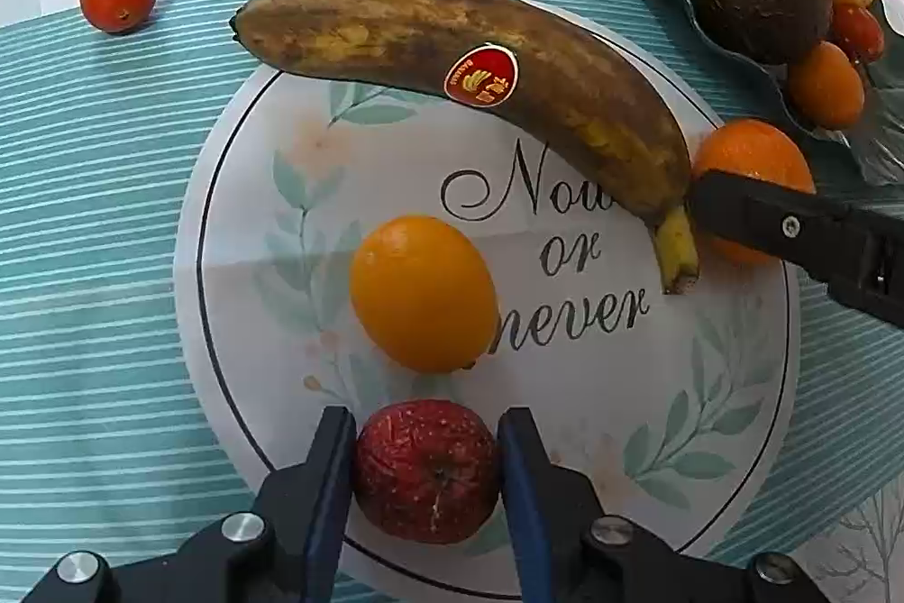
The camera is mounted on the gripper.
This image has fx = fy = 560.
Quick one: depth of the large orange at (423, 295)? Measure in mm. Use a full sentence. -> The range from the camera to the large orange at (423, 295) is 115 mm.
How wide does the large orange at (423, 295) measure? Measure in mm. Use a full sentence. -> The large orange at (423, 295) measures 30 mm across.
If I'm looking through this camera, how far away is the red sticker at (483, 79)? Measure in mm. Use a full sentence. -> The red sticker at (483, 79) has a depth from the camera of 147 mm.
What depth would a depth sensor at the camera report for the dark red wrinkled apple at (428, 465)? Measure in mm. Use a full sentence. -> The dark red wrinkled apple at (428, 465) has a depth from the camera of 102 mm.
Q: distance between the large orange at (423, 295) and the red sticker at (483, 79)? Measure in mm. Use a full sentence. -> The estimated distance from the red sticker at (483, 79) to the large orange at (423, 295) is 70 mm.
